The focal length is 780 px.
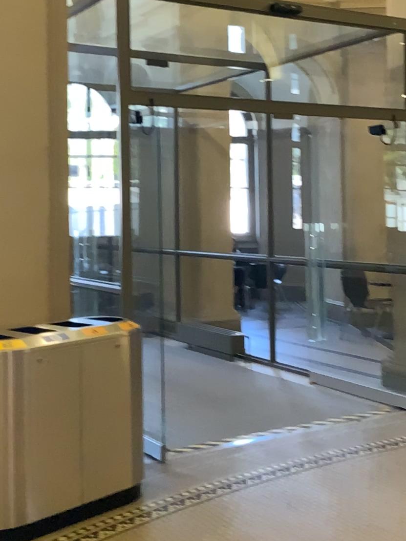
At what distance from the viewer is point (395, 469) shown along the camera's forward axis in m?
5.16

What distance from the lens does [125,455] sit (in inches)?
185

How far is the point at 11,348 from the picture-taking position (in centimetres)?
404

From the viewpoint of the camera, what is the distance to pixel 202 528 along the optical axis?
422 cm

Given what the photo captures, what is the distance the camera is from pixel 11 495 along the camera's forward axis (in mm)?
4084

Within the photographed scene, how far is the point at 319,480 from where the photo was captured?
4927mm

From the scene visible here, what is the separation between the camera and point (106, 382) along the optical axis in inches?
177
